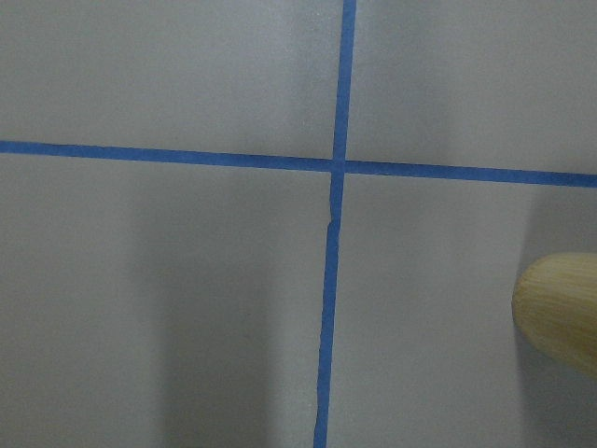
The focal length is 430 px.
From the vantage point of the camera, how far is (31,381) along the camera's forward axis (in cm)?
34.5

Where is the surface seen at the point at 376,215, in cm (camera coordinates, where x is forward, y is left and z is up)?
(33.8, -6.1, 0.6)

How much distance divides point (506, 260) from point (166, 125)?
0.945 feet

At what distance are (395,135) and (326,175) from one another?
0.206 ft

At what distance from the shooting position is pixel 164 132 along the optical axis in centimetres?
33.9

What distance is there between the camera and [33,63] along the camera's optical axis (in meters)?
0.338

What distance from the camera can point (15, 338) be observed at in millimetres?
345

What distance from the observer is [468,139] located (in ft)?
1.101

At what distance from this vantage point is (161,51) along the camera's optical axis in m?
0.337

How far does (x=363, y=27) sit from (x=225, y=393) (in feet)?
1.011

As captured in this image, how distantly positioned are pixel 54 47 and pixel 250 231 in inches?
8.36

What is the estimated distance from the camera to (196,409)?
34.4cm

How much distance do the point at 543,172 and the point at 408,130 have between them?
110 mm

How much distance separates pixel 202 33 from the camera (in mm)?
336

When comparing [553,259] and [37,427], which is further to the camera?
[37,427]

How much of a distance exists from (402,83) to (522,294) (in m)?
0.188

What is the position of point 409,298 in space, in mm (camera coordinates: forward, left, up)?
(340, -87, -60)

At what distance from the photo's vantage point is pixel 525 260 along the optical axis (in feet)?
1.108

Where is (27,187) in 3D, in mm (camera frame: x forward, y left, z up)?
(341, 216, 28)
